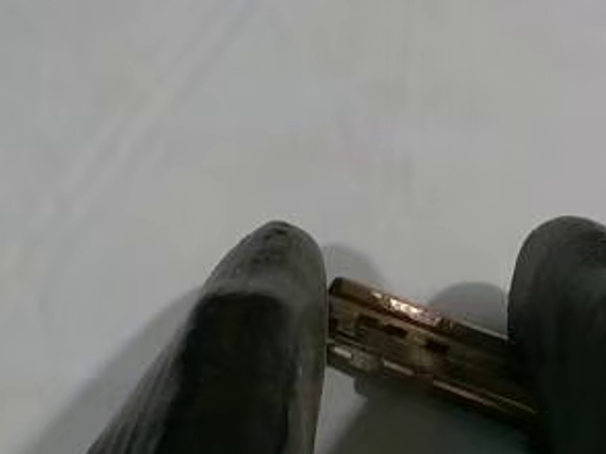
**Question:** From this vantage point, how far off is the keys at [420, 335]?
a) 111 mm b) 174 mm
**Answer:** a

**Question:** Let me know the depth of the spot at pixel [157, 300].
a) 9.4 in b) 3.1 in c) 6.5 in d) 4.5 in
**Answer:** d

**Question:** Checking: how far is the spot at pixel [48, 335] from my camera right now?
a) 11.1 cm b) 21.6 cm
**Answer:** a

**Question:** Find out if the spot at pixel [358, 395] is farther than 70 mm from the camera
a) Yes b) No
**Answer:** a

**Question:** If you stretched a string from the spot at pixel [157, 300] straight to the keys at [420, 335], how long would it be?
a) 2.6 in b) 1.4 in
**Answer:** b

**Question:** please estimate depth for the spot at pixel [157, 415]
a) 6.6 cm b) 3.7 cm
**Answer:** a

